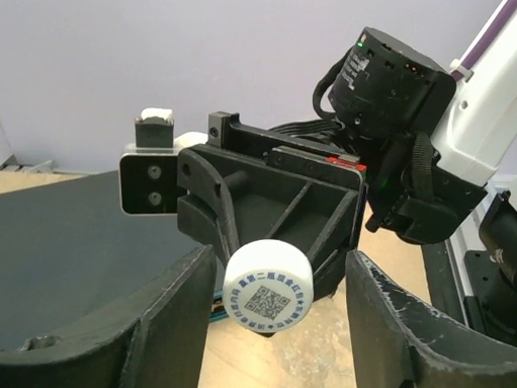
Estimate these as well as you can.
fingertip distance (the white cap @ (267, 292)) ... 1.3 centimeters
